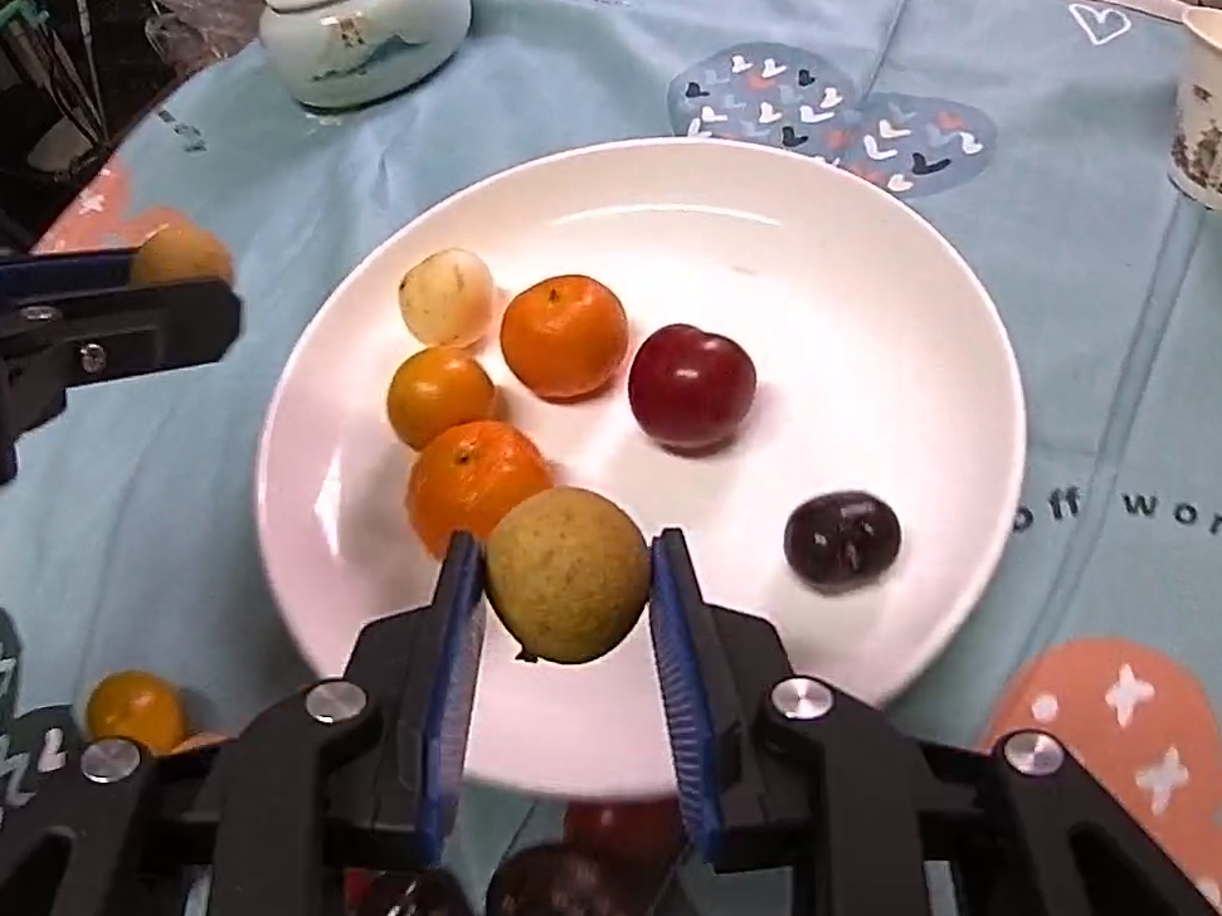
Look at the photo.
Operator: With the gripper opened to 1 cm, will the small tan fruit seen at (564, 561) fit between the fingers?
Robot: No
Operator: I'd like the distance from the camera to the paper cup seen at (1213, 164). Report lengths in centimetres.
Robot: Around 25.7 cm.
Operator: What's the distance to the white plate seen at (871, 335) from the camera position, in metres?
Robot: Looks like 0.260 m.
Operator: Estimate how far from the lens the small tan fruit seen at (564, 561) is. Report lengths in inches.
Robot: 4.3 in, roughly.
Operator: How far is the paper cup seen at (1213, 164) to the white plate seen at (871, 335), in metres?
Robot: They're about 0.207 m apart.
